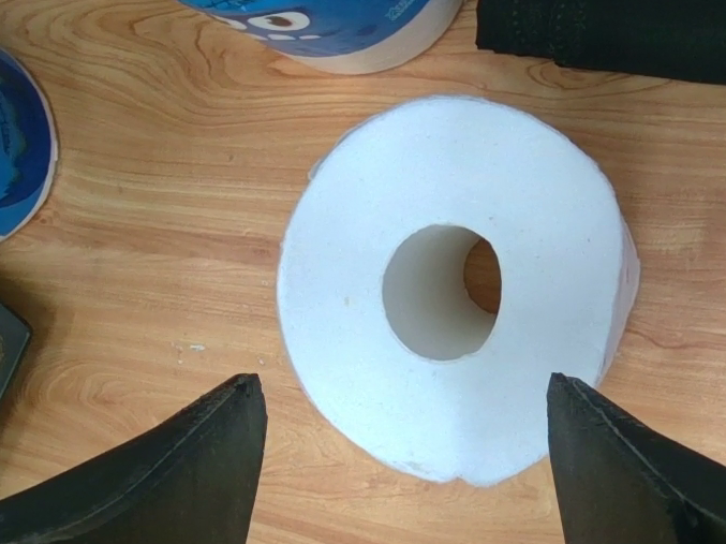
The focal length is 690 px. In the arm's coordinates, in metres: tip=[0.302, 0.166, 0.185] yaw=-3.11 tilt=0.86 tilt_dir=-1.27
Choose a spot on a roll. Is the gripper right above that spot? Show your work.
Roll: pixel (349, 344)
Where the gripper would land: (461, 355)
Error right in the image ≈ -0.035 m
Error up in the image ≈ 0.002 m
Image right, in the arm's axes = (cos(yaw), sin(yaw)) = (cos(-3.11), sin(-3.11)) = (-1.000, -0.032)
Image up, in the arm's axes = (-sin(yaw), cos(yaw)) = (0.032, -1.000)
Move = error right × image right + error up × image up = -0.035 × (-1.000, -0.032) + 0.002 × (0.032, -1.000) = (0.035, -0.001) m
New position = tip + move = (0.302, 0.166) + (0.035, -0.001) = (0.337, 0.165) m
Distance to move = √(0.035² + (-0.001)²) = 0.035 m
Lined up (within 0.02 m)? 0.035 ≥ 0.02, so no
